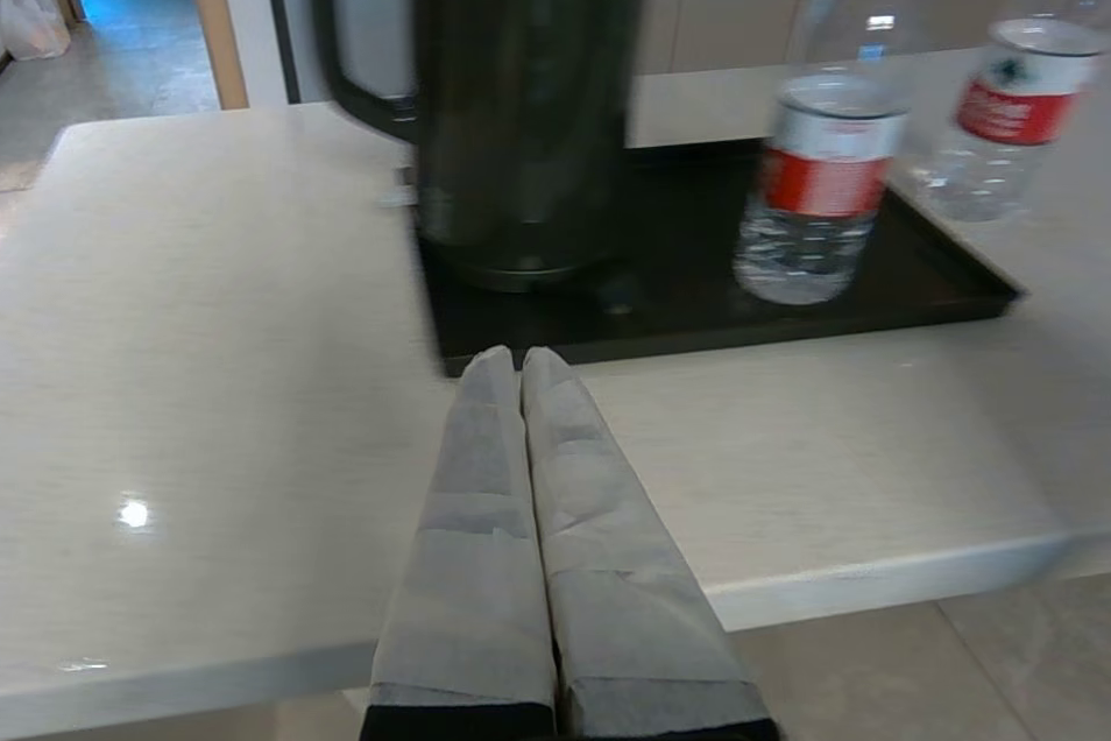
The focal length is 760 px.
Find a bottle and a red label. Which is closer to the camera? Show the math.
Bottle: pixel (842, 98), depth ~ 37.0 cm
Red label: pixel (1007, 118), depth ~ 47.3 cm
Depths: 37.0 < 47.3
Closer to the camera: bottle
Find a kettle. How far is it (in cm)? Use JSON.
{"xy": [510, 118], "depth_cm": 39.5}
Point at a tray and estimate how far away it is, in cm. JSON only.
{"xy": [650, 304], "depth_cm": 45.5}
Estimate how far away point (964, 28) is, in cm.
138.1
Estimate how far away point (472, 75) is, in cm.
38.8
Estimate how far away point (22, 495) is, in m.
0.362
